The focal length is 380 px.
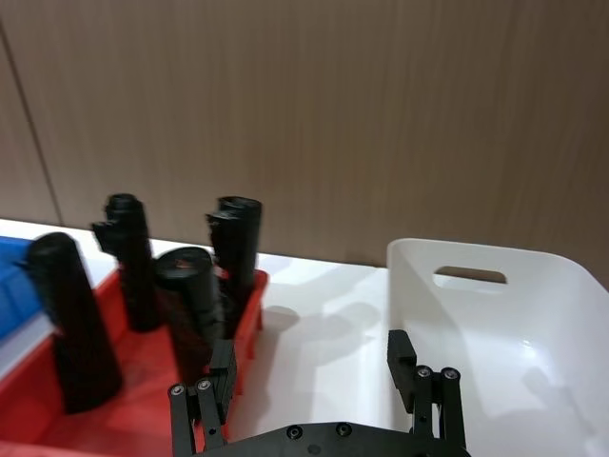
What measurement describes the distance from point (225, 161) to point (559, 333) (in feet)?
1.540

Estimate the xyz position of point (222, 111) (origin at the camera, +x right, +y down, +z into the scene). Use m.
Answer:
(-0.113, -0.164, 0.525)

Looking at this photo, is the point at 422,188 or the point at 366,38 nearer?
the point at 366,38

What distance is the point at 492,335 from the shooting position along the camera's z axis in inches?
17.05

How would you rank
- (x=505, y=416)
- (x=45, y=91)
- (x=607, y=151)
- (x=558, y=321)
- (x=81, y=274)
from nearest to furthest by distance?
(x=81, y=274) < (x=505, y=416) < (x=558, y=321) < (x=607, y=151) < (x=45, y=91)

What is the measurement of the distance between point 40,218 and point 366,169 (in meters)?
0.598

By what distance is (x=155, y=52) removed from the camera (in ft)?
1.667

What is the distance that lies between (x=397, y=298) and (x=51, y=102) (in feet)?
1.924

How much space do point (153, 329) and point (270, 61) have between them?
36.3cm

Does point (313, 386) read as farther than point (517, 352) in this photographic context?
No

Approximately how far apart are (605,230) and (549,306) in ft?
0.580

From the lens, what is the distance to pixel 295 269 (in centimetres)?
57.3

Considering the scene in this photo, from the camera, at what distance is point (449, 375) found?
0.453 feet

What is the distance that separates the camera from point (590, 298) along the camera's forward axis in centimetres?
34.9

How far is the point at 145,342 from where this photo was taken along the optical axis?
1.383 feet

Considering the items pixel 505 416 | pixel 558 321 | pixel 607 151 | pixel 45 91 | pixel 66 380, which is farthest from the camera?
pixel 45 91

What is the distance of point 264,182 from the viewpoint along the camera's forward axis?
0.560 meters

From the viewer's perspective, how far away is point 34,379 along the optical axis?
30.8cm

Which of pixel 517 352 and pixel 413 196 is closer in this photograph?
pixel 517 352

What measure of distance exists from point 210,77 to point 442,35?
297 mm

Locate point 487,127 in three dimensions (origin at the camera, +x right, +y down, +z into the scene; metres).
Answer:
(0.229, -0.126, 0.461)

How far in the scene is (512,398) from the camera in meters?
0.367

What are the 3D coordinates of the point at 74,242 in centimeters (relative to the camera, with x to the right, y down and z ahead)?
(-18.3, 1.1, 29.9)
